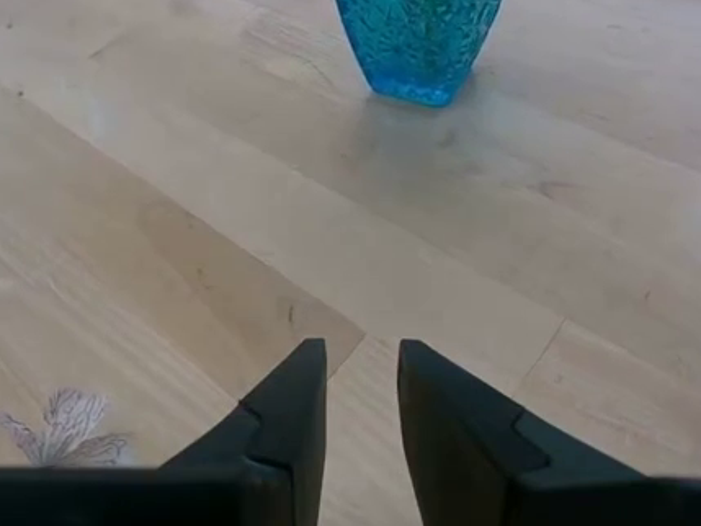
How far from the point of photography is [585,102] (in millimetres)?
253

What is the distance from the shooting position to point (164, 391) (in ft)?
0.600

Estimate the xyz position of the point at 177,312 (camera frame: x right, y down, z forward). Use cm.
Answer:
(-6.8, 1.9, 20.1)

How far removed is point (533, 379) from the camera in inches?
7.01

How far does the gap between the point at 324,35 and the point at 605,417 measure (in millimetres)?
244

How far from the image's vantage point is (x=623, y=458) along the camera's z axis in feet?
0.532

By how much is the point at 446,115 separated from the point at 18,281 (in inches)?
8.18

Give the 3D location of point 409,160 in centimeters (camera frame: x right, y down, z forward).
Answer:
(2.6, -4.6, 24.0)

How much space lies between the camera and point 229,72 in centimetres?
28.9

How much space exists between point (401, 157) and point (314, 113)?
5.4 centimetres

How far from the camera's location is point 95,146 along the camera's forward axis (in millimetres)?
261

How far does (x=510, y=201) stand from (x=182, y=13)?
0.245m

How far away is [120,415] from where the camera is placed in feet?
0.586

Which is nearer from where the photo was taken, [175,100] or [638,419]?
[638,419]

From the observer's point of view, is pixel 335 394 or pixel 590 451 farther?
pixel 335 394

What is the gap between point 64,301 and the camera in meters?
0.208

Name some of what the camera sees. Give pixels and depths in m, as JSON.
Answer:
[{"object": "loose white blossom", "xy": [66, 428], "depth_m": 0.177}]

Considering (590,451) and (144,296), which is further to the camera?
(144,296)
